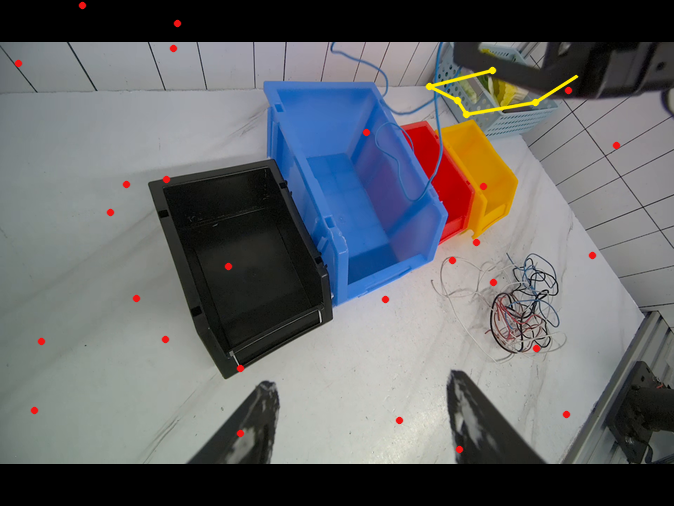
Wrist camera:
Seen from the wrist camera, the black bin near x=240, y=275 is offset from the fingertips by 5.1 inches left.
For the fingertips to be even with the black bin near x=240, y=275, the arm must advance 7.1 inches.
